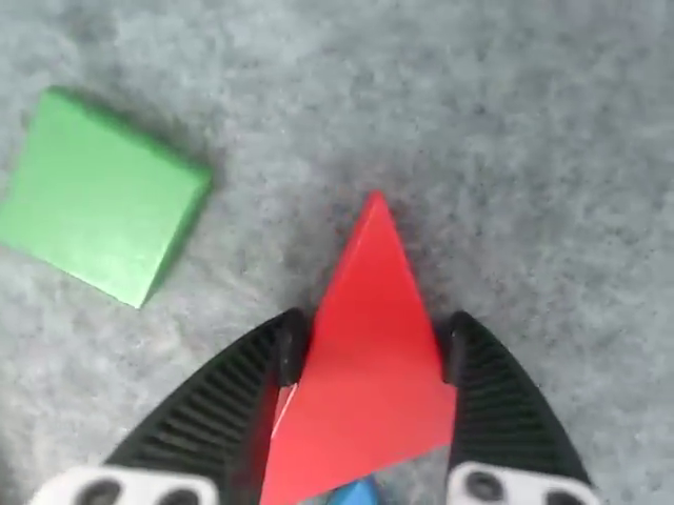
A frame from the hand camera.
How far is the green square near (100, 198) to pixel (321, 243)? 4.9 centimetres.
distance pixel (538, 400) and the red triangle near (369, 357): 3.8 centimetres.
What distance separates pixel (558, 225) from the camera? 11.3 centimetres.
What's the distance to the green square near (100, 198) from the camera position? 10.1 centimetres.
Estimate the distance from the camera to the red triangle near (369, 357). 11.5 centimetres.
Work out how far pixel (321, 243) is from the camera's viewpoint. 11.5 centimetres.
